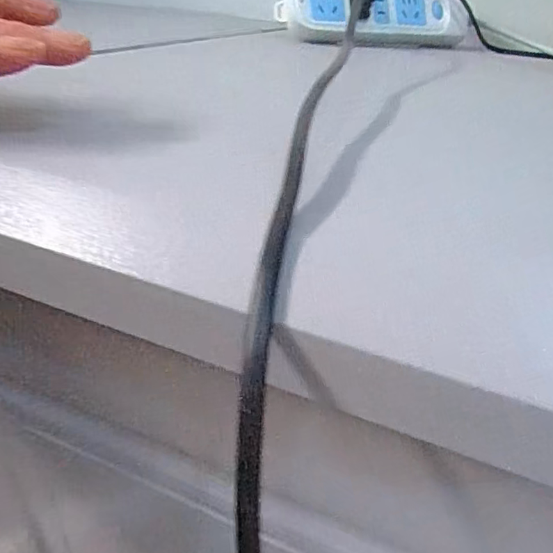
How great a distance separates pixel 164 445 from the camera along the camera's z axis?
19.6cm

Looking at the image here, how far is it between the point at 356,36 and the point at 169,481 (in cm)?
41.9

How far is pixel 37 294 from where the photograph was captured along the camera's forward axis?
0.490ft

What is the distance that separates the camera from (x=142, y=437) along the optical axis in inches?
7.97

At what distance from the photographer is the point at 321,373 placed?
0.113 metres

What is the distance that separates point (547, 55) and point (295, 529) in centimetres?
51.4

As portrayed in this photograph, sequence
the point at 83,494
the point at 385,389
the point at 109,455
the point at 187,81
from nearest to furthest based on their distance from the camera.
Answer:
the point at 385,389 < the point at 109,455 < the point at 83,494 < the point at 187,81

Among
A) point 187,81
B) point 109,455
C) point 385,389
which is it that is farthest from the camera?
point 187,81

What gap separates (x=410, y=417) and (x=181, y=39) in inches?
15.20

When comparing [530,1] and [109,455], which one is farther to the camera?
[530,1]

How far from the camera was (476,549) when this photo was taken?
0.151 meters

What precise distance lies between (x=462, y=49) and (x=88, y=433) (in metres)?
0.498

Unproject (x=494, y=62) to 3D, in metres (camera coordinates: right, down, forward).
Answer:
(0.234, -0.229, 0.490)

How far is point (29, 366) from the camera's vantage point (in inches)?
8.28

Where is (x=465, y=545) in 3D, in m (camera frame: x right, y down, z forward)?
(0.060, 0.084, 0.152)

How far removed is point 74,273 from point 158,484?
11.7cm

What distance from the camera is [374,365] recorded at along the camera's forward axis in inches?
4.11

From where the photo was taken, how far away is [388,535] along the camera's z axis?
164 millimetres

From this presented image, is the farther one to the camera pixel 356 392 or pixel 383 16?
pixel 383 16

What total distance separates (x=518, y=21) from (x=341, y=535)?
0.559 metres

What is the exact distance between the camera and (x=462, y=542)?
0.152 m

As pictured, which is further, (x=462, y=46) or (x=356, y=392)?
(x=462, y=46)

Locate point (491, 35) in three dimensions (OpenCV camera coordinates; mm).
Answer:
(230, -258, 487)
